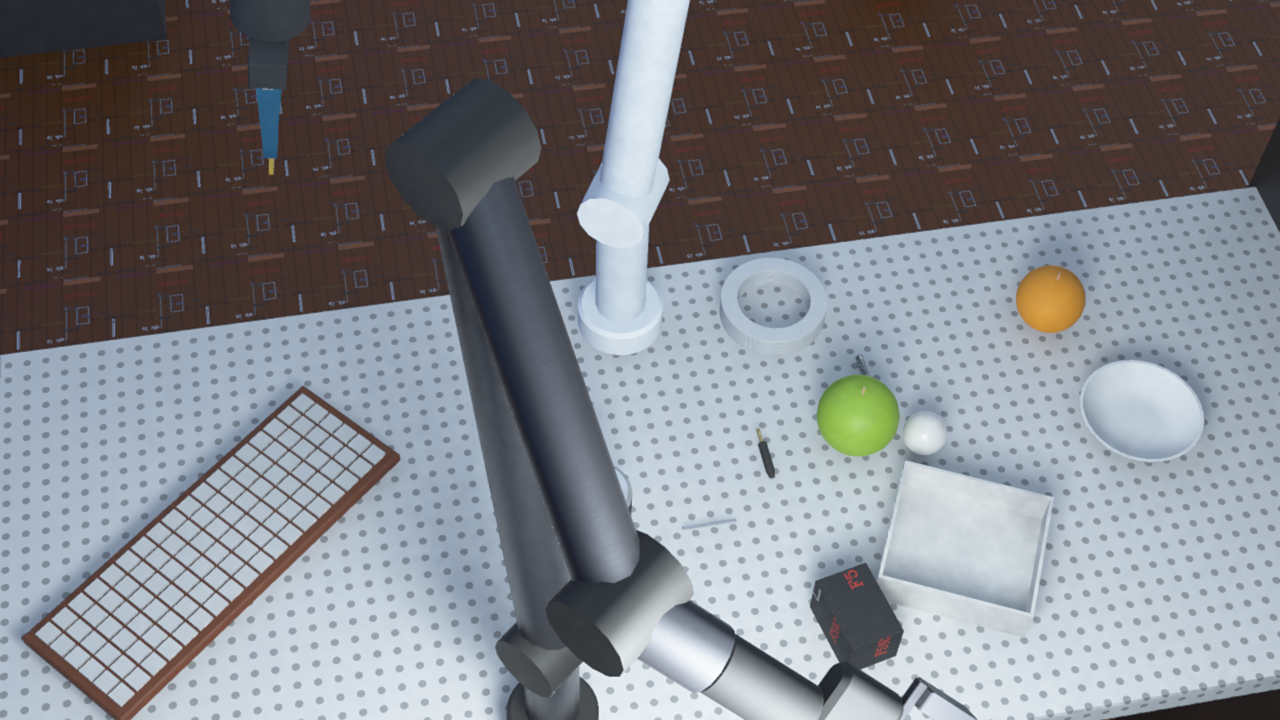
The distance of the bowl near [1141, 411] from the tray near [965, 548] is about 0.25 meters.
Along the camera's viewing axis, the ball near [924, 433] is 1.73 meters out.
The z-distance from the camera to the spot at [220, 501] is 1.69 meters.
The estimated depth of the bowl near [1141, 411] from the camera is 1.79 meters.
